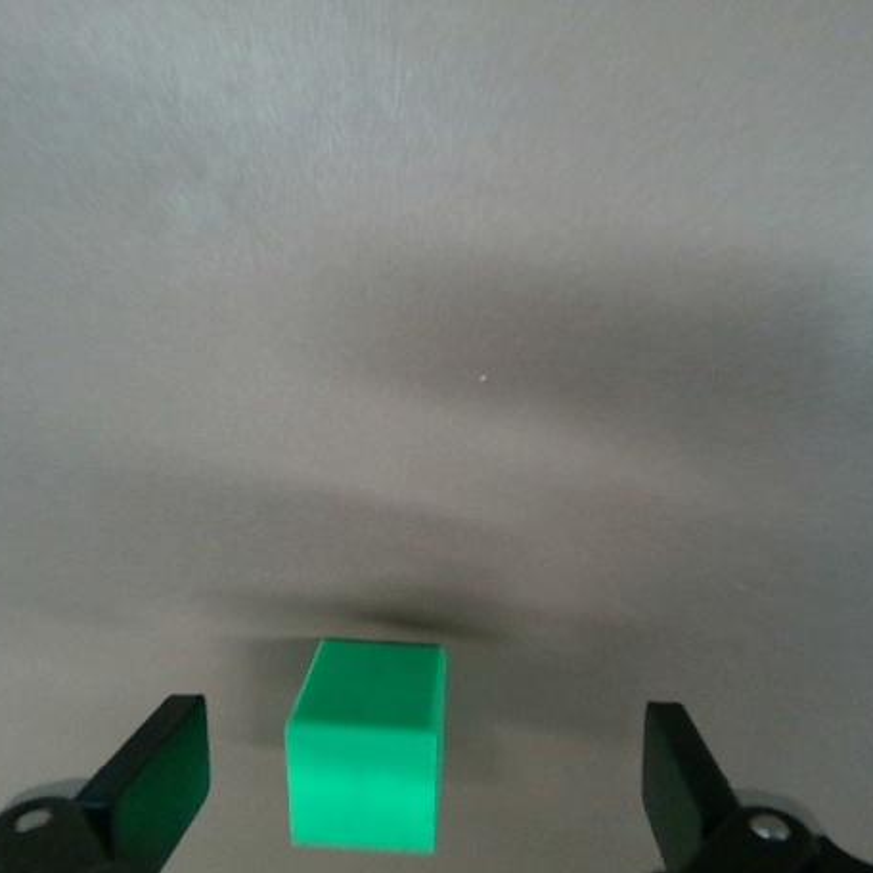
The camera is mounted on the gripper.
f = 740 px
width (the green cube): 0.036 metres.
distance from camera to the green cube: 0.167 metres.
